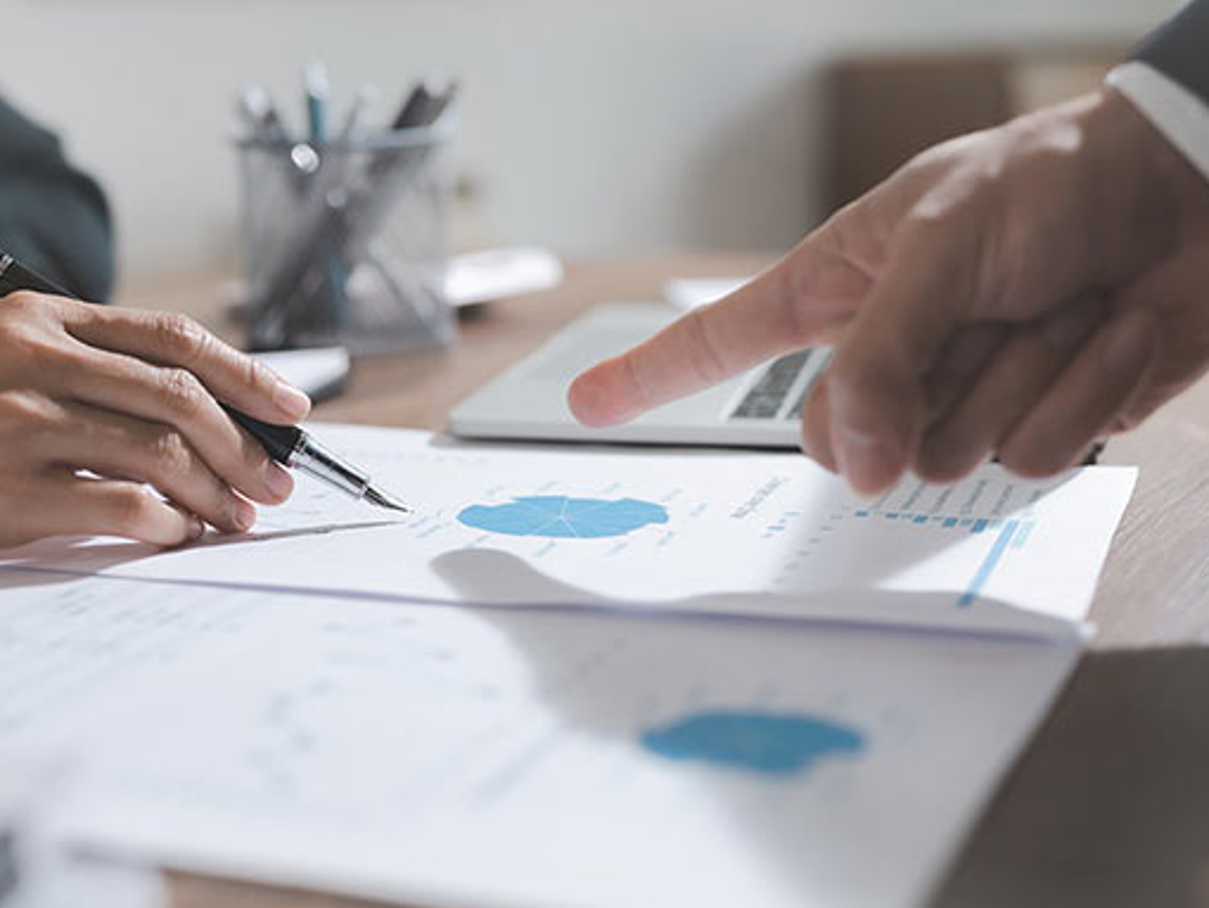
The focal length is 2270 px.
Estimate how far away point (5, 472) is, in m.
0.563
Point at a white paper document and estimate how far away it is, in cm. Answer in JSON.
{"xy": [425, 747], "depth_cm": 43.5}
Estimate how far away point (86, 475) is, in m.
0.579
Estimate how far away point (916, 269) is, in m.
0.510
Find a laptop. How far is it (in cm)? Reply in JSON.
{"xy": [669, 423], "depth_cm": 68.9}
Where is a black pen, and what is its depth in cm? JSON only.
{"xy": [269, 435], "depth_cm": 59.2}
